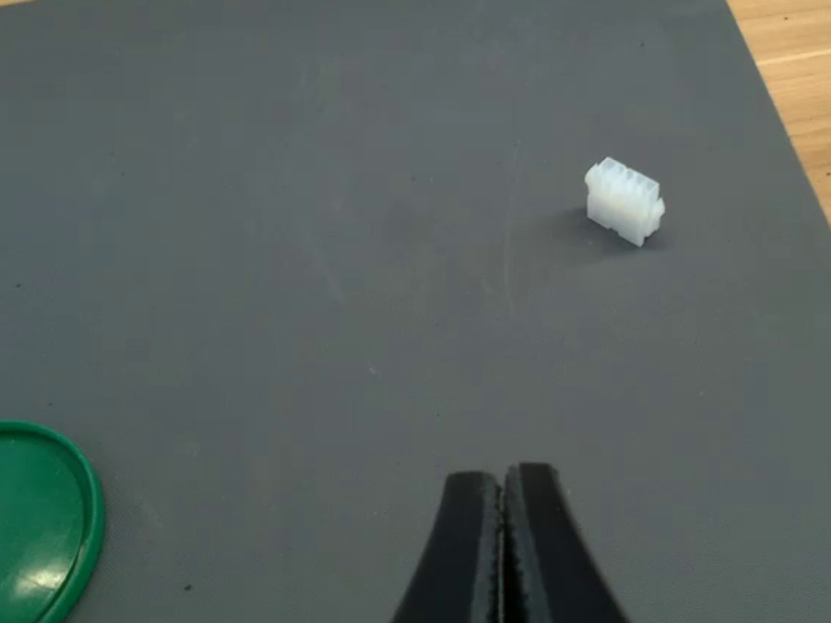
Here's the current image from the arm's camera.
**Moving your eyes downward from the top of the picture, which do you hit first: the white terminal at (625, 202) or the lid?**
the white terminal

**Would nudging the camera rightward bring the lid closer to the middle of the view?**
no

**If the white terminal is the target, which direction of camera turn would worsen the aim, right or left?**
left

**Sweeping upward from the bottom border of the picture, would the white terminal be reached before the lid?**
no

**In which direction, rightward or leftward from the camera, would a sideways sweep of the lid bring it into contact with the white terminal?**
rightward

